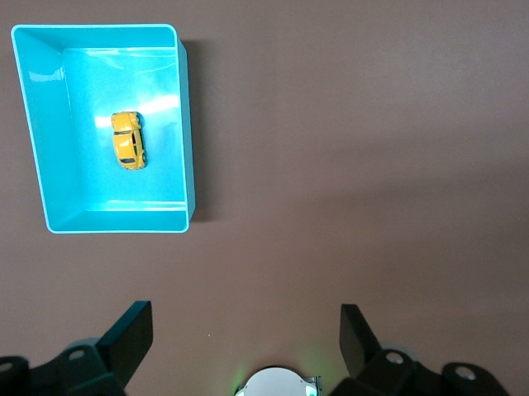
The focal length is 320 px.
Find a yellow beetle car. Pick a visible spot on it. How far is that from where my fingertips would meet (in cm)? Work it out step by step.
Where the fingertips would meet: pixel (247, 322), depth: about 16.4 cm
Yellow beetle car: pixel (129, 148), depth: about 56.4 cm
Forward = object depth - fingertip depth = 56.4 - 16.4 = 40.0 cm
Right of the fingertips: about -23.3 cm
Down from the fingertips: about -15.6 cm
Straight-line distance = sqrt(forward^2 + right^2 + down^2) = sqrt(40.0^2 + (-23.3)^2 + (-15.6)^2) = 48.8 cm
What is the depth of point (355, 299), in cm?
67.4
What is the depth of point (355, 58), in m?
0.563
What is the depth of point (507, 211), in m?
0.633
